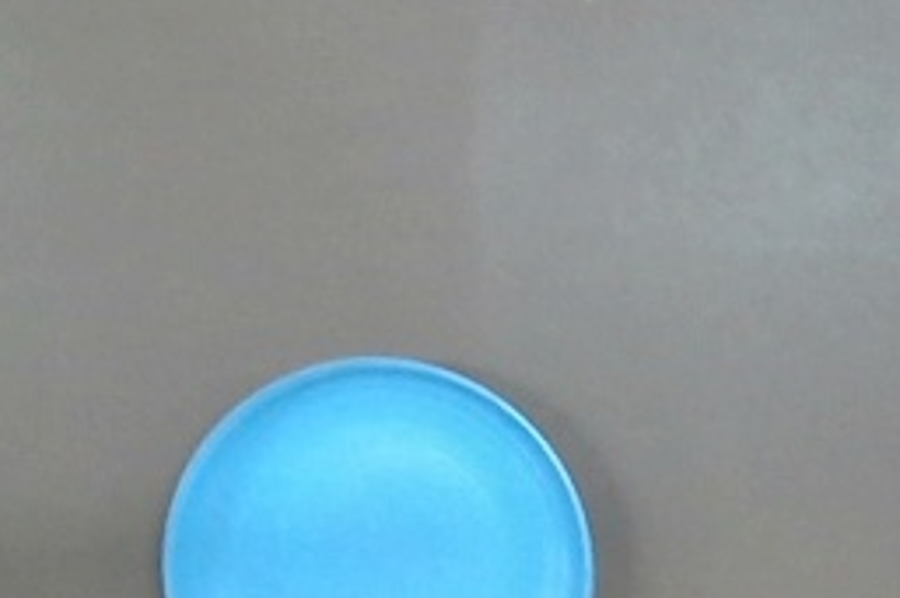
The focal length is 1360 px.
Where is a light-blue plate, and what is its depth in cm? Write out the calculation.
Pixel: (379, 547)
Edges: (166, 568), (593, 568)
Size in pixels = 593 − 166 = 427 px
Real size ≈ 19.9 cm
Distance from the camera = focal length × real size / size in pixels = 1360 × 19.9 / 427 = 63.4 cm
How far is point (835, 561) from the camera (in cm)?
64.7
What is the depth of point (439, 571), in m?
0.643
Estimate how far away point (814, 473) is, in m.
0.643
